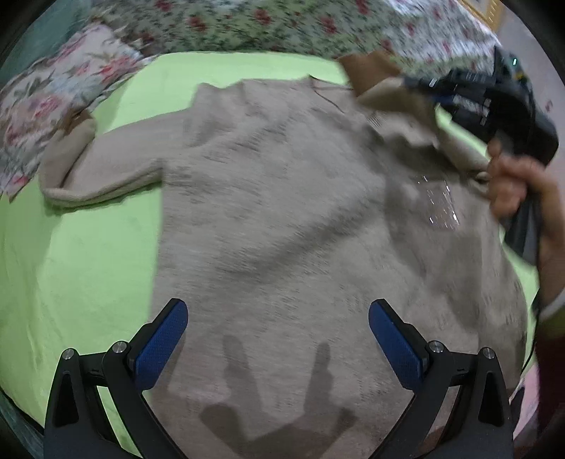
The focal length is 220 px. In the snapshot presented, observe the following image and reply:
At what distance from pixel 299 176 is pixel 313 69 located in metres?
0.309

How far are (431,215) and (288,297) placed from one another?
0.211 metres

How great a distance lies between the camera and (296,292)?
0.166 meters

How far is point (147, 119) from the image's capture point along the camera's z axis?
0.840 ft

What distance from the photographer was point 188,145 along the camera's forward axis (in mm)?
223

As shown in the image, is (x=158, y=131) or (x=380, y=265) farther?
(x=158, y=131)

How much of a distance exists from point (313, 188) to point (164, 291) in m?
0.162

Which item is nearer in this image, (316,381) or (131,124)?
(316,381)

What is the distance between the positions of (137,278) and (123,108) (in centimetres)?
31.5

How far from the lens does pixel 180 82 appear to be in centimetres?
28.8

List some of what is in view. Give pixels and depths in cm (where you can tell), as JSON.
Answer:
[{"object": "beige knit sweater", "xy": [282, 197], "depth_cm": 19.6}, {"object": "lime green sheet", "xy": [88, 247]}, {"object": "floral pillow", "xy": [53, 95]}]

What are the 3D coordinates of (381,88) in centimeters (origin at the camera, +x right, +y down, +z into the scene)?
(12.0, -17.5, 19.3)

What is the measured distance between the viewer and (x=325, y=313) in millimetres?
160

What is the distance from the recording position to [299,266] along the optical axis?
0.174 metres

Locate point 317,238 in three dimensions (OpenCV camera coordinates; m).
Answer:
(0.032, 0.002, 0.182)

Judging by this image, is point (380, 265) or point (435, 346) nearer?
point (435, 346)

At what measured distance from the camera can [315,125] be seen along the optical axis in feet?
0.868

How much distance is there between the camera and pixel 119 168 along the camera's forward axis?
210 mm
